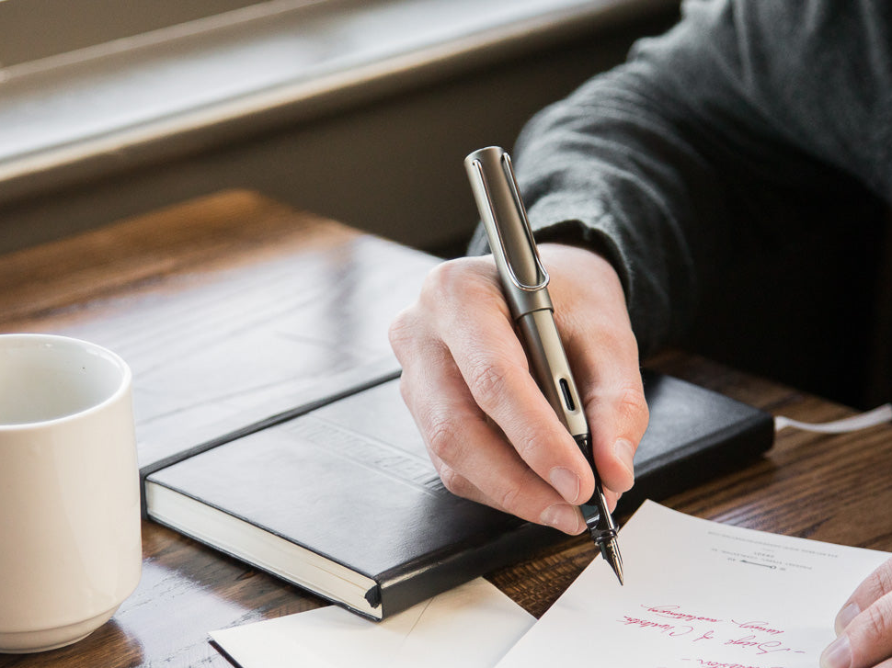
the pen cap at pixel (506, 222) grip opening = 1.5 centimetres
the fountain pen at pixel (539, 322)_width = 1.2 centimetres
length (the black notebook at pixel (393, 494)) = 21.5 centimetres
